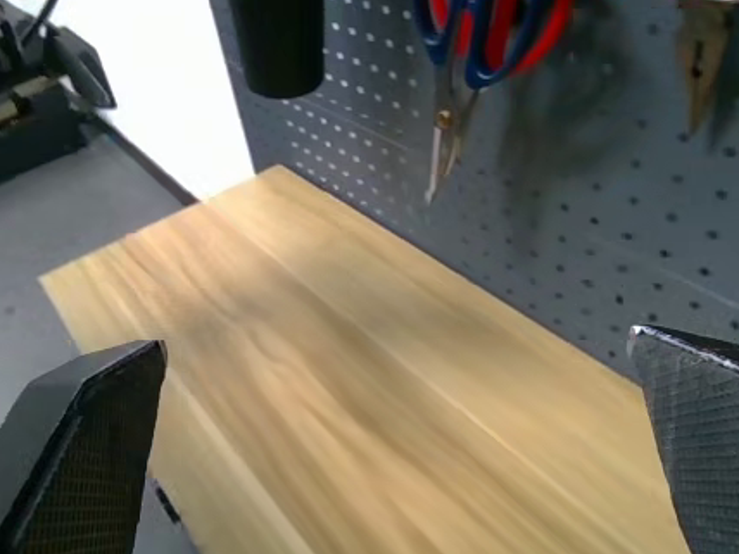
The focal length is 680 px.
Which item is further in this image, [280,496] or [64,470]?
[280,496]

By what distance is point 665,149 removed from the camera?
1.180 feet

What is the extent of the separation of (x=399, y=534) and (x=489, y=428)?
0.092m

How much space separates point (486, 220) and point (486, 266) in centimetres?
4.7

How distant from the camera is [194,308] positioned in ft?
1.909

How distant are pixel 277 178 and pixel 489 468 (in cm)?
42.5

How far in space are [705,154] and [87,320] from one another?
0.496 metres

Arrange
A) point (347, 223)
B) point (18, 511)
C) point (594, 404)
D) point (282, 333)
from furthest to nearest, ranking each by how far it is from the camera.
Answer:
point (347, 223) > point (282, 333) > point (594, 404) > point (18, 511)

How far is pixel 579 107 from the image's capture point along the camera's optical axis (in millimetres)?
392

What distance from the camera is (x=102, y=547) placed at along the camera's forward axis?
0.241 feet

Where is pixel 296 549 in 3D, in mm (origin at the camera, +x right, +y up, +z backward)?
(-42, -157, -382)

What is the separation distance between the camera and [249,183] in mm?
736

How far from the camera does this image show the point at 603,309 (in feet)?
1.532

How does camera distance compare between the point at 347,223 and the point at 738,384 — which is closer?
the point at 738,384

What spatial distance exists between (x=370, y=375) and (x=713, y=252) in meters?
0.232

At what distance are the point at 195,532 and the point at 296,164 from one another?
0.454 metres

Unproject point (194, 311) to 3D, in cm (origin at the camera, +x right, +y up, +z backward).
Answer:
(-15.0, -3.0, -57.7)

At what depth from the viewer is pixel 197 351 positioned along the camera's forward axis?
535 mm

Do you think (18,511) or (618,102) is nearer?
(18,511)

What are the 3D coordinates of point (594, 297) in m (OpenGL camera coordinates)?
(0.152, -0.014, -0.467)

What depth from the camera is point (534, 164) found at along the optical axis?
448mm

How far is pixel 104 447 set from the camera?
0.076 metres

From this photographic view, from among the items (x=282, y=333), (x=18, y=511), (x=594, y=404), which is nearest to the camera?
(x=18, y=511)
